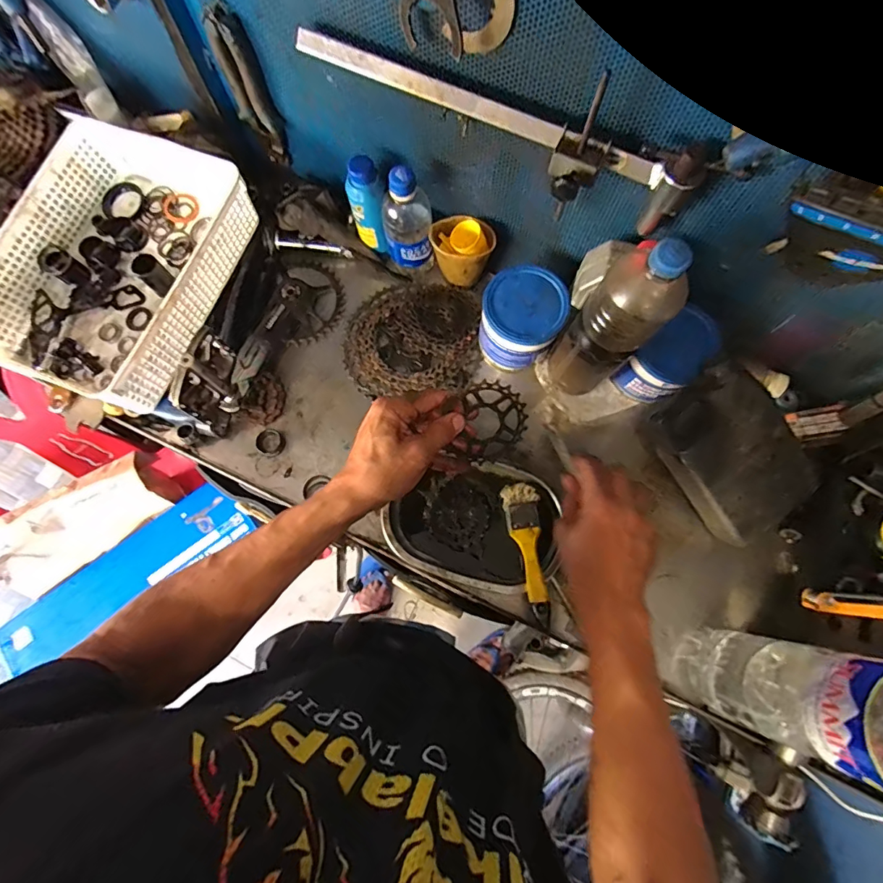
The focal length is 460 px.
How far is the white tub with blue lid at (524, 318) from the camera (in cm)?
60.4
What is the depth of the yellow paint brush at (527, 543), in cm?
54.4
